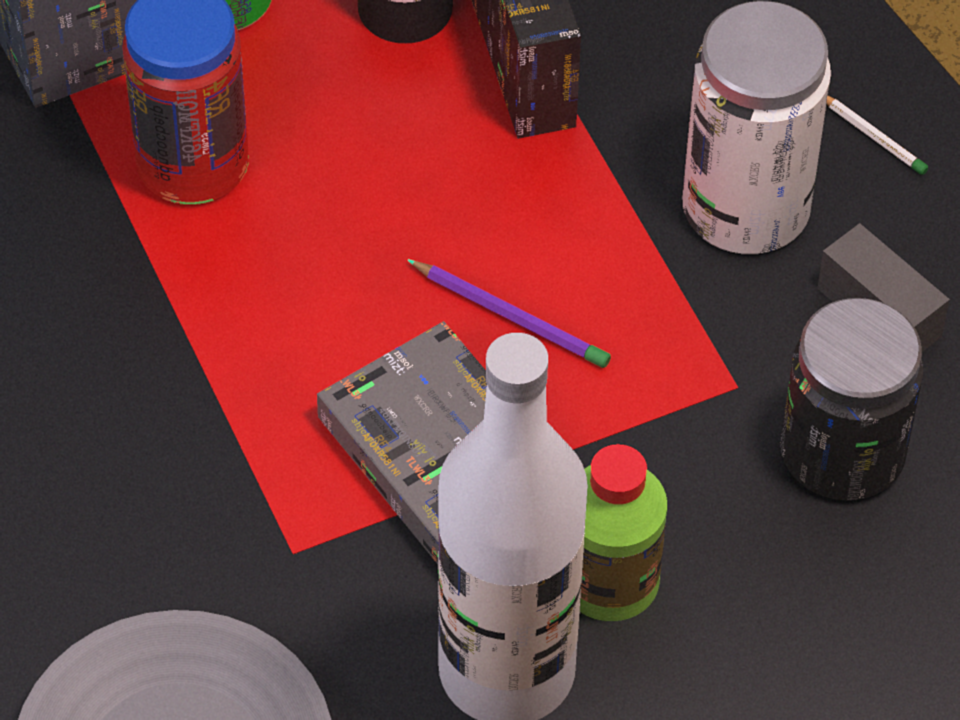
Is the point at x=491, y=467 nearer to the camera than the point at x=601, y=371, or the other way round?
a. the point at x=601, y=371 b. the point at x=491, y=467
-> b. the point at x=491, y=467
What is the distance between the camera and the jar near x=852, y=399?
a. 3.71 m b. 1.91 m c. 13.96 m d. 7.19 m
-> b. 1.91 m
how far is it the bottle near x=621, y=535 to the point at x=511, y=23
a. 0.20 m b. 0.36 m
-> b. 0.36 m
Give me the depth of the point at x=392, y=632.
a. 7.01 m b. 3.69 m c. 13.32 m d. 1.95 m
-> d. 1.95 m
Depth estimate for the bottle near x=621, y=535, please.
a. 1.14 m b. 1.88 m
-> b. 1.88 m
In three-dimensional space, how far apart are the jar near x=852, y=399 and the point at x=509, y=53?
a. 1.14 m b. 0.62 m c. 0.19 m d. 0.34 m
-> d. 0.34 m
